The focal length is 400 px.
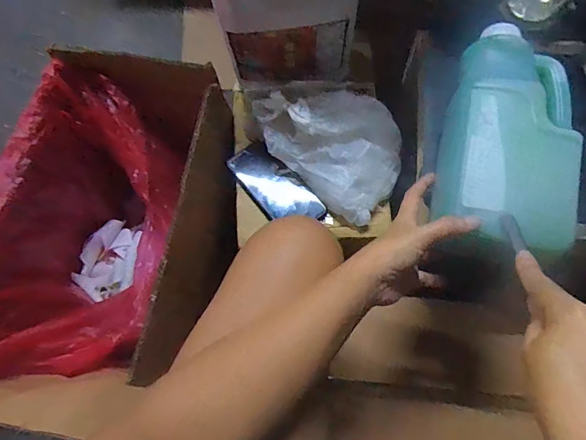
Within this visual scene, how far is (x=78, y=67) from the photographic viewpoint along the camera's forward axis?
24.23 inches

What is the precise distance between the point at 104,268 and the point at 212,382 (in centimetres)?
58.2

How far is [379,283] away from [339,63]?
37.8cm

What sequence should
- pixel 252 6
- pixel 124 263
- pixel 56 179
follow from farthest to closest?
pixel 124 263 → pixel 56 179 → pixel 252 6

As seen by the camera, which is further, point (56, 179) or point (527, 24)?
point (56, 179)

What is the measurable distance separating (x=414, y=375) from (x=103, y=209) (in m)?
0.622

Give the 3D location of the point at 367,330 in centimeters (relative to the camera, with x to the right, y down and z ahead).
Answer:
(11.0, 16.1, 57.8)

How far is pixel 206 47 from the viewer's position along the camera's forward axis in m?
1.147

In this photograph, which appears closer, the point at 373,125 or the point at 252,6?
the point at 252,6

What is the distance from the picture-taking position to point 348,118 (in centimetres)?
57.8

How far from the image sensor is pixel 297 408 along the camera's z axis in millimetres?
337

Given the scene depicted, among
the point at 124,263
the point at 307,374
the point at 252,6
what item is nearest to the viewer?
the point at 307,374

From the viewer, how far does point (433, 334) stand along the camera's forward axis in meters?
0.589

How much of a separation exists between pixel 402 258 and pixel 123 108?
524 millimetres

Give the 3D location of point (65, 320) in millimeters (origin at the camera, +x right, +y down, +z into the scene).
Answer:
(-328, 147, 605)

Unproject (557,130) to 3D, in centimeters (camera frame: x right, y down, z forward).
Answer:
(24.7, -8.3, 36.3)

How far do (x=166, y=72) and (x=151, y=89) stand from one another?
0.037m

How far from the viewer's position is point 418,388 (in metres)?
0.583

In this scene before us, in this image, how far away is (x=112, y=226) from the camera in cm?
81.5

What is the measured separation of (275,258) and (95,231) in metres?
0.527

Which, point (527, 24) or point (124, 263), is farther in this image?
point (124, 263)

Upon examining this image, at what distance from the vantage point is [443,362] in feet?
1.922

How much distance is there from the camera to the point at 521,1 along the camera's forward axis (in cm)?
52.2
